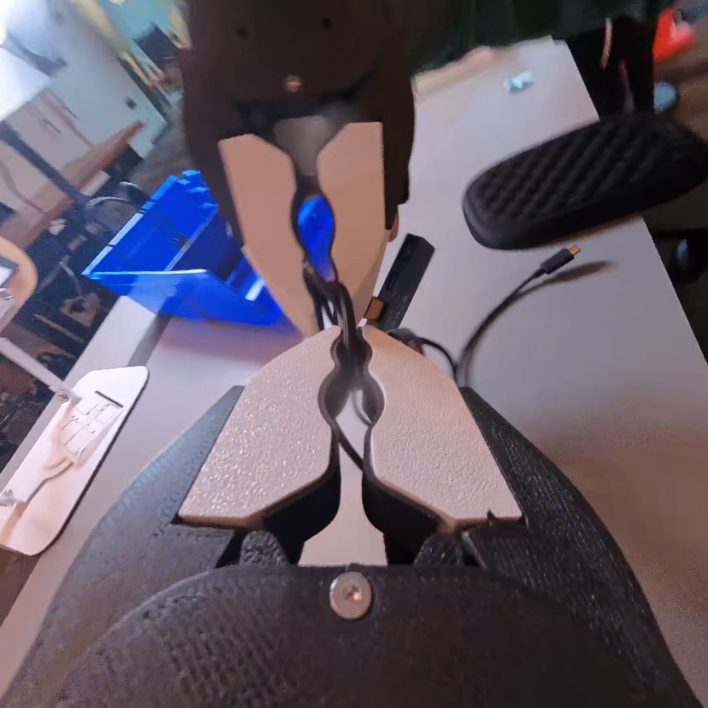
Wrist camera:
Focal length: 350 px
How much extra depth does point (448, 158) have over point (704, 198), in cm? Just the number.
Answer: 10.1
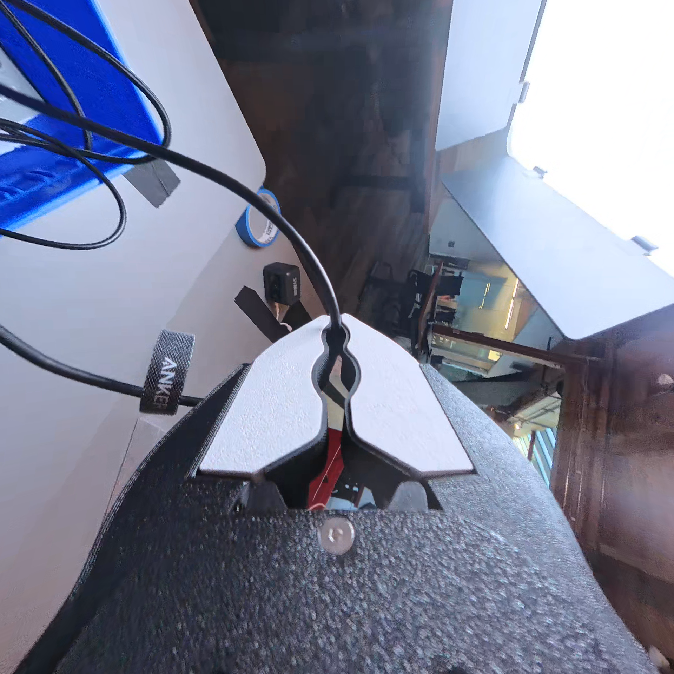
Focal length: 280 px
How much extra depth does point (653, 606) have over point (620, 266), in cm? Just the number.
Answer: 239.5
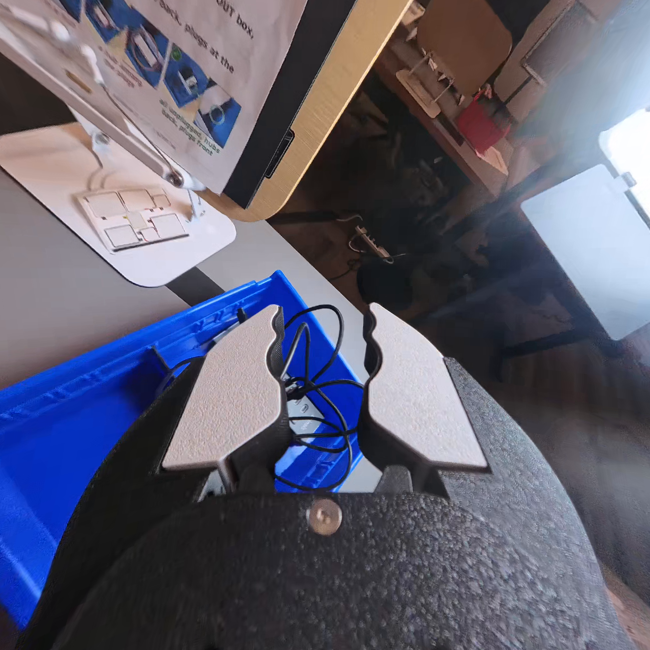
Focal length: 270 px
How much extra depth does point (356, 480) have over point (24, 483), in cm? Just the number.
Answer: 14.8
